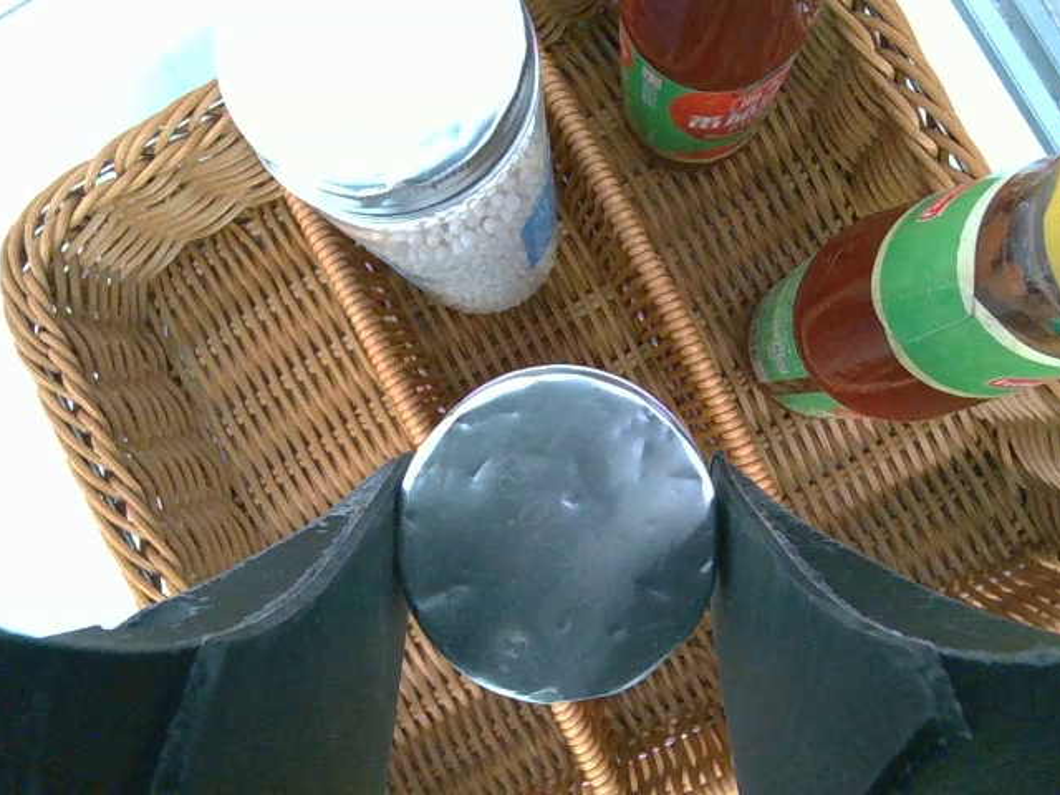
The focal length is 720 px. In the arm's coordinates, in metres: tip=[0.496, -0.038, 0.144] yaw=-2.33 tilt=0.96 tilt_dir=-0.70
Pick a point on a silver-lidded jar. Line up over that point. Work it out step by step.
Silver-lidded jar: at (381, 91)
Spot straight below the gripper: (562, 478)
Error right in the image ≈ -0.029 m
Error up in the image ≈ 0.069 m
Image right, in the arm's axes = (cos(yaw), sin(yaw)) = (cos(-2.33), sin(-2.33)) = (-0.688, -0.725)
Image up, in the arm's axes = (-sin(yaw), cos(yaw)) = (0.725, -0.688)
Move = error right × image right + error up × image up = -0.029 × (-0.688, -0.725) + 0.069 × (0.725, -0.688) = (0.070, -0.026) m
Goal = tip + move = (0.496, -0.038) + (0.070, -0.026) = (0.566, -0.064) m
Length of the move = √(0.070² + (-0.026)²) = 0.075 m
Lined up already (within 0.02 m)? 0.075 ≥ 0.02, so no
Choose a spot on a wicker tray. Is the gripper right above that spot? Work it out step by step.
Wicker tray: at (245, 365)
Spot straight below the gripper: (562, 478)
Error right in the image ≈ -0.135 m
Error up in the image ≈ 0.037 m
Image right, in the arm's axes = (cos(yaw), sin(yaw)) = (cos(-2.33), sin(-2.33)) = (-0.688, -0.725)
Image up, in the arm's axes = (-sin(yaw), cos(yaw)) = (0.725, -0.688)
Move = error right × image right + error up × image up = -0.135 × (-0.688, -0.725) + 0.037 × (0.725, -0.688) = (0.120, 0.072) m
Goal = tip + move = (0.496, -0.038) + (0.120, 0.072) = (0.616, 0.034) m
Length of the move = √(0.120² + 0.072²) = 0.140 m
Lined up (within 0.02 m)? 0.140 ≥ 0.02, so no
